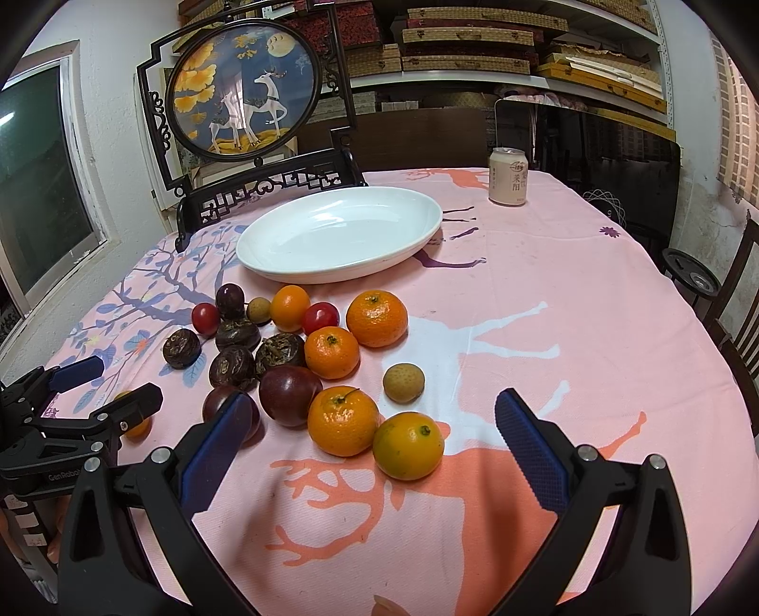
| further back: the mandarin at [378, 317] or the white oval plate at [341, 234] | The white oval plate. |
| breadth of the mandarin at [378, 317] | 4.2 cm. |
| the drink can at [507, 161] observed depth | 37.3 cm. |
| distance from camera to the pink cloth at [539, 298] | 23.2 cm. |
